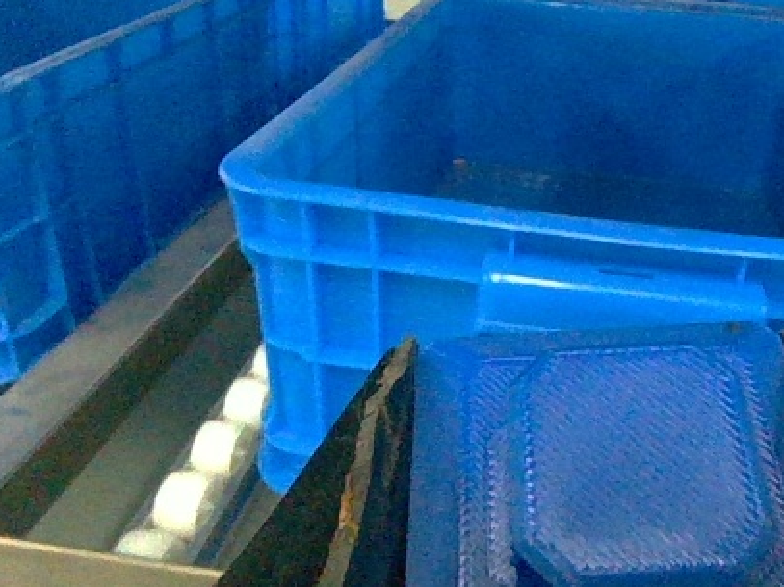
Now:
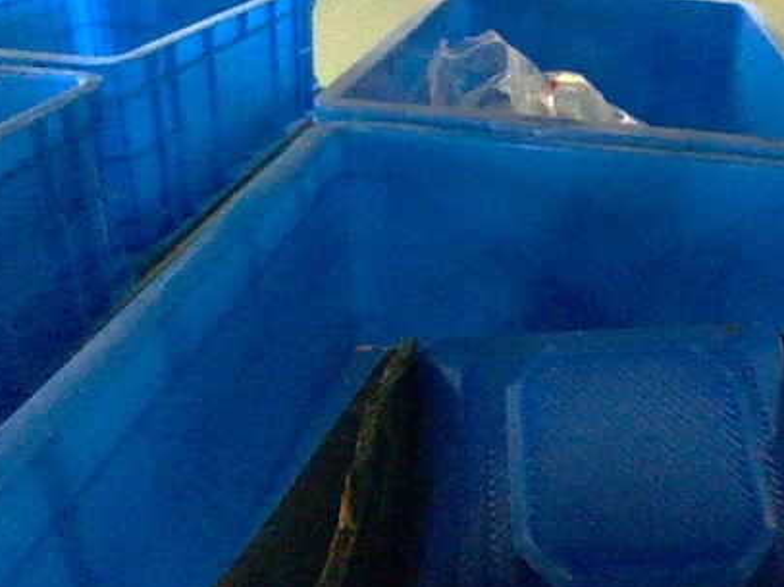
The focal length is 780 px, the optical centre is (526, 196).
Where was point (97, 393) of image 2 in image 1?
[364, 75]
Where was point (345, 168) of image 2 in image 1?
[452, 23]
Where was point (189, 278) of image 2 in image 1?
[389, 43]
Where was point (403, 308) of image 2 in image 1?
[486, 131]
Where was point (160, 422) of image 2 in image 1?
[380, 118]
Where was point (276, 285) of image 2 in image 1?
[420, 79]
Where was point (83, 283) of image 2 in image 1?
[254, 116]
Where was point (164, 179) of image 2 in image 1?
[294, 60]
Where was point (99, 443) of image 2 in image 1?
[363, 105]
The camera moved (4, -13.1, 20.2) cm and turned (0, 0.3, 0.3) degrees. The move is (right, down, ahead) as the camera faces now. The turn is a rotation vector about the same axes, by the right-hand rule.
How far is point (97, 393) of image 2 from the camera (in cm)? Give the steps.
In image 1: (364, 75)
Lens distortion: small
Without the rotation = (364, 75) rotated by (0, -0.3, -0.3) degrees = (359, 76)
Shift in y = 76 − 393 = -317 px
Pixels from centre = 76 − 196 = -120 px
Depth = (focal length × move down − pixels from centre × move ahead) / shift = (780 × (-13.1) − (-120) × 20.2) / (-317) = (-10218 − (-2424)) / (-317) = -7794 / (-317) = 24.6 cm
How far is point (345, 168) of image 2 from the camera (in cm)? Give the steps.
In image 1: (452, 23)
Lens distortion: small
Without the rotation = (452, 23) rotated by (0, -0.3, -0.3) degrees = (447, 23)
Shift in y = 23 − 168 = -145 px
Pixels from centre = 23 − 196 = -173 px
Depth = (focal length × move down − pixels from centre × move ahead) / shift = (780 × (-13.1) − (-173) × 20.2) / (-145) = (-10218 − (-3494.6)) / (-145) = -6723.4 / (-145) = 46.4 cm
